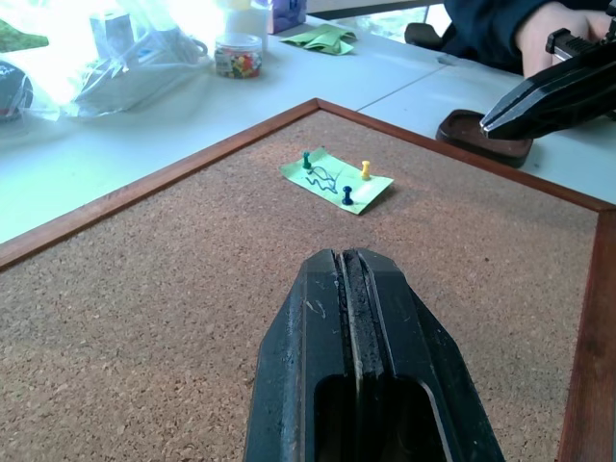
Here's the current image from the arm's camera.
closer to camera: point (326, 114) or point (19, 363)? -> point (19, 363)
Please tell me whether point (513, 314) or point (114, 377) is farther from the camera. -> point (513, 314)
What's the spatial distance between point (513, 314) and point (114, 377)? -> 201 mm
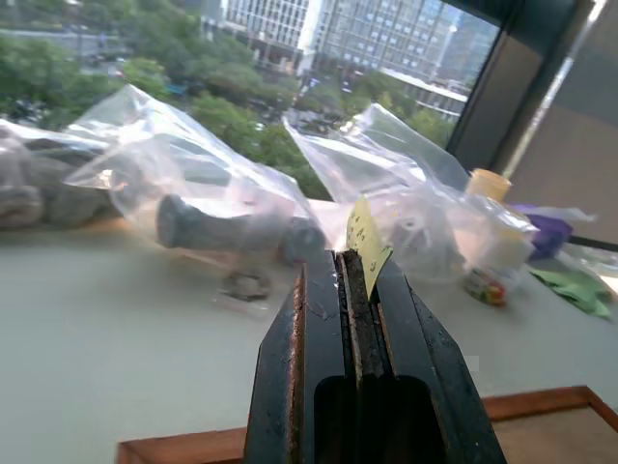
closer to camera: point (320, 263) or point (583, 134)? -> point (320, 263)
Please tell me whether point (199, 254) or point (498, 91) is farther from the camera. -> point (498, 91)
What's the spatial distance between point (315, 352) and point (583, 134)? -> 979 mm
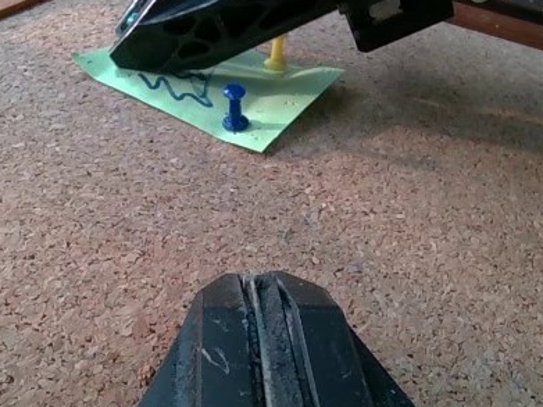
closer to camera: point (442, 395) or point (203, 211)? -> point (442, 395)
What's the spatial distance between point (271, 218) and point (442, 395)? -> 56 mm
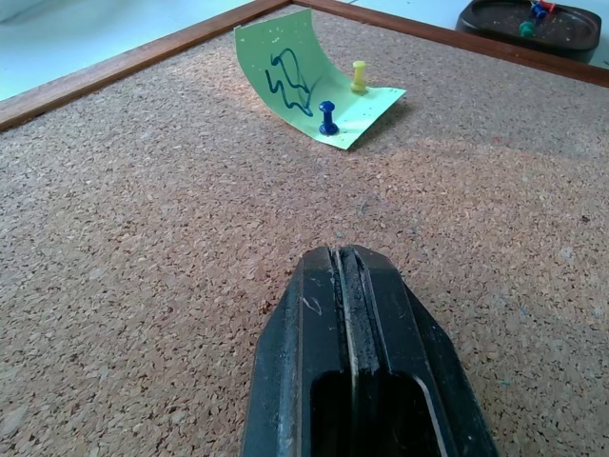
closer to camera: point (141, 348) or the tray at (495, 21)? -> point (141, 348)
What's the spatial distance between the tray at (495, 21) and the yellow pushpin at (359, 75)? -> 150 mm
